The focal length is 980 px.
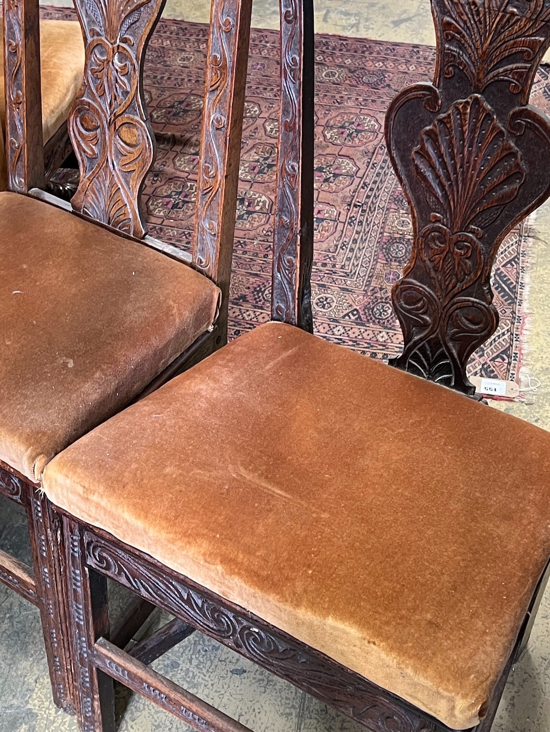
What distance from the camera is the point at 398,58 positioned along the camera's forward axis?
2.87 metres

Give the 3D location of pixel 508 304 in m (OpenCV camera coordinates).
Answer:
(0.49, -0.13, 2.11)

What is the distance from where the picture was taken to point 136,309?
4.17 ft

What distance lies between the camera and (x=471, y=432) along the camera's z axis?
3.66 feet

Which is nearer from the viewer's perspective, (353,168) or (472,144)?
(472,144)

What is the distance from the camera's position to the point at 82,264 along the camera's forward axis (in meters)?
1.33

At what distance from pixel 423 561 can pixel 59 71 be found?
121 cm

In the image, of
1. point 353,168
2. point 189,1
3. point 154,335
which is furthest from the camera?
point 189,1

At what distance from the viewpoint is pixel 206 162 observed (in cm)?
126

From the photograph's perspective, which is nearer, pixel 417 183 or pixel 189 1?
pixel 417 183

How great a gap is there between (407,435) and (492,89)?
0.38m

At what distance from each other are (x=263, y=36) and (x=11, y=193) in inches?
67.7

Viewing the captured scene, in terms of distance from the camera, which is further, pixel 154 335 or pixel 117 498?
pixel 154 335

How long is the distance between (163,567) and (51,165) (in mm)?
924

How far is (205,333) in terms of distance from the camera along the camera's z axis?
52.9 inches

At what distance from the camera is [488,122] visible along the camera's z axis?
104 cm

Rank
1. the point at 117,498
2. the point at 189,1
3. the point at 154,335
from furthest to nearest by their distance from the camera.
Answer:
the point at 189,1, the point at 154,335, the point at 117,498

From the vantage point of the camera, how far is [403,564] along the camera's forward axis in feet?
3.16

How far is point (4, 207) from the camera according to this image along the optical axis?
4.68 feet

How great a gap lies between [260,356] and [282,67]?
34cm

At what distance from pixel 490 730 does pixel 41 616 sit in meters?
0.63

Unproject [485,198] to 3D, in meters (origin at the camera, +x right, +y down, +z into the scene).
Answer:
(0.23, -0.19, 1.09)

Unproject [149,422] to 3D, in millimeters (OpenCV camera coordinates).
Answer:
(-144, 65, 1119)
